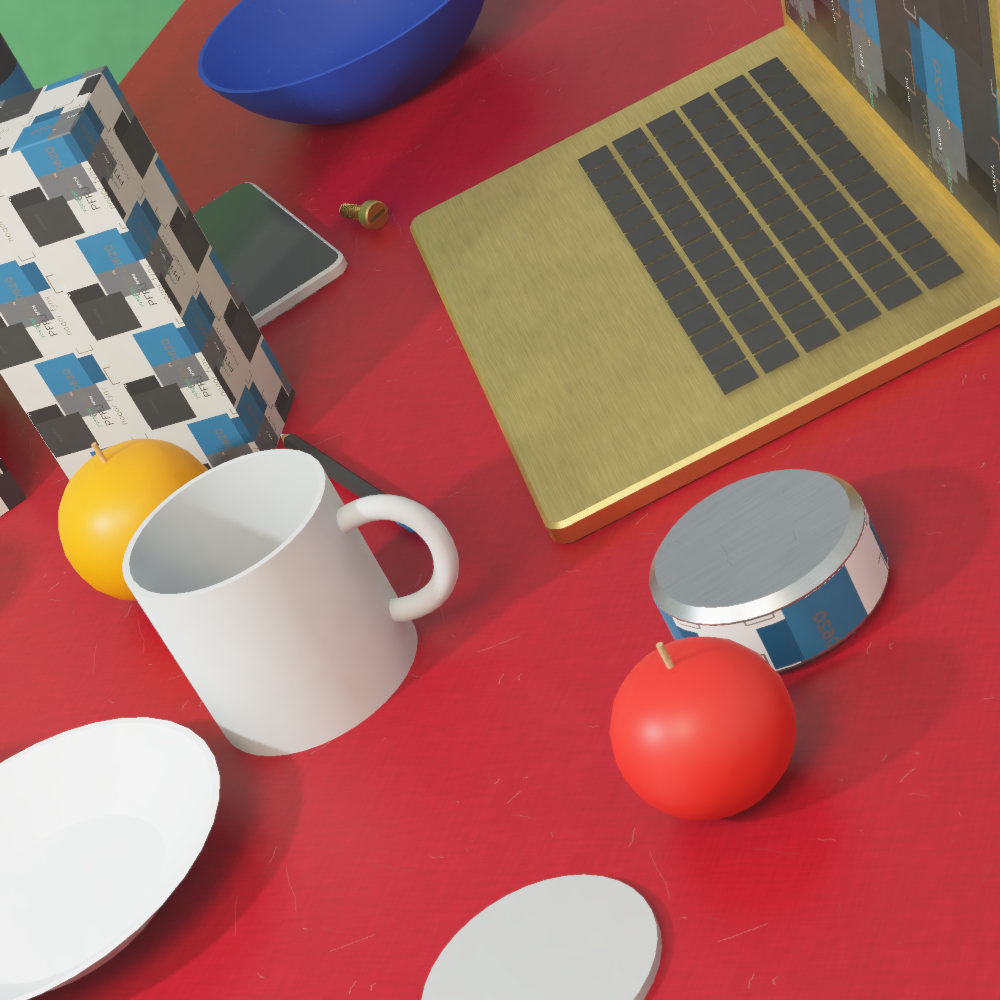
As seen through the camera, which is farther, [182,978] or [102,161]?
[102,161]

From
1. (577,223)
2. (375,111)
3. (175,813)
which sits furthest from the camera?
(375,111)

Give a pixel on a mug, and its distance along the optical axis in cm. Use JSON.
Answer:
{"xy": [288, 612], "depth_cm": 105.7}

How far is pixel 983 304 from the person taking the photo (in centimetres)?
111.2

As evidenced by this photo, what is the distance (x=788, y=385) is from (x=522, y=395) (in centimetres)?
13.7

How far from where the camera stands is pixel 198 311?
125.2cm

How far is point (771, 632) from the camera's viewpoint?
3.232ft

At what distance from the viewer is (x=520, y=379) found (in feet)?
4.009

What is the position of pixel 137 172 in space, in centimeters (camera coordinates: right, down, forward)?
(-16.2, -14.7, 123.0)

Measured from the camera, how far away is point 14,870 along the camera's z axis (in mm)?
1104

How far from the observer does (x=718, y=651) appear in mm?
933

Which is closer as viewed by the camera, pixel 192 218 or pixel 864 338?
pixel 864 338

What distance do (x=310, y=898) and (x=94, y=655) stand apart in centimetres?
24.2

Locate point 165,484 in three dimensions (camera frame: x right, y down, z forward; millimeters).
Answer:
(-145, -7, 1192)

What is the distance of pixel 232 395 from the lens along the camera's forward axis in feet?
4.143

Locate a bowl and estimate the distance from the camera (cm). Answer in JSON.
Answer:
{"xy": [326, 43], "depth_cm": 162.2}

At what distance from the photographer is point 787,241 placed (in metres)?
1.215

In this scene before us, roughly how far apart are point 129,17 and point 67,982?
139.4 cm

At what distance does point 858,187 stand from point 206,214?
0.433 metres
